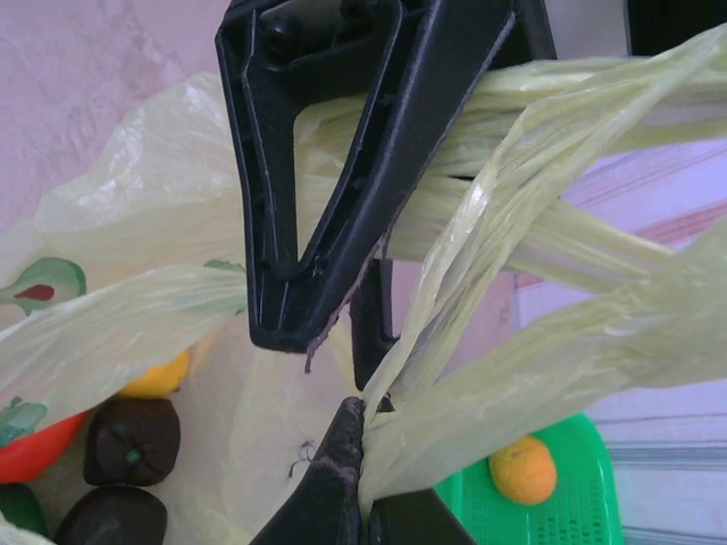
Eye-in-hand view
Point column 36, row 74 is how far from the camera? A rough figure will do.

About 35 centimeters.

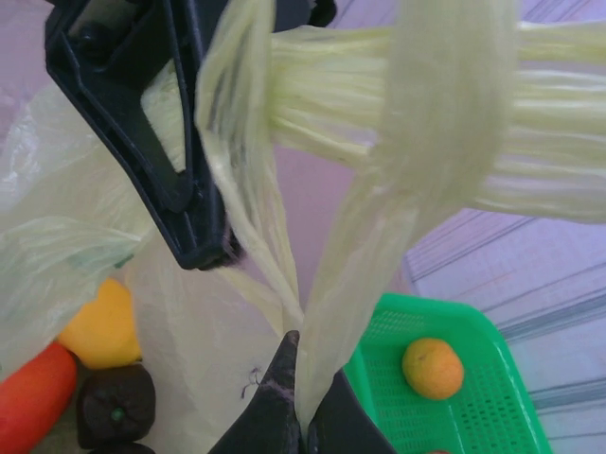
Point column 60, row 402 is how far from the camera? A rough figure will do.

About 27 centimeters.

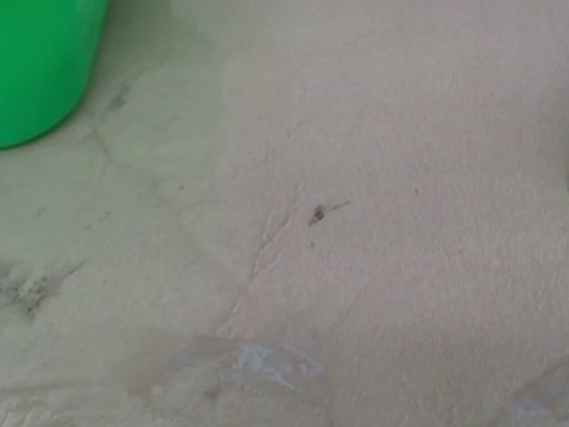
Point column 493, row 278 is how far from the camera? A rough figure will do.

About 19 centimeters.

